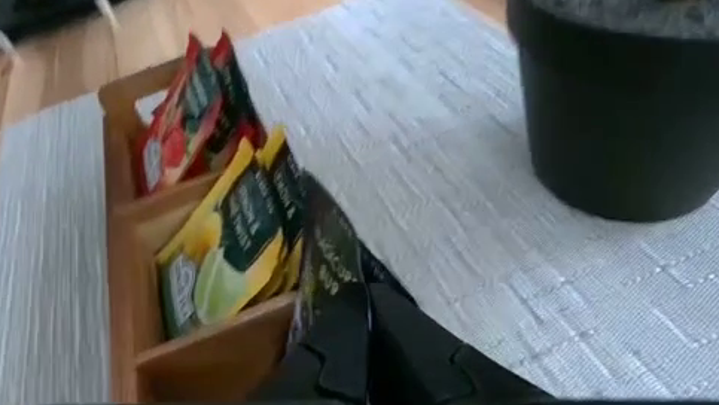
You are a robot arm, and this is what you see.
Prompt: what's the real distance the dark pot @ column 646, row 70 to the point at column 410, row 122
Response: approx. 0.148 m

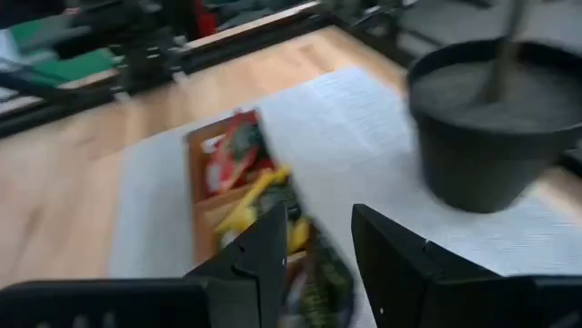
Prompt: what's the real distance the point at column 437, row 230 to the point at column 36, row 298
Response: approx. 0.245 m

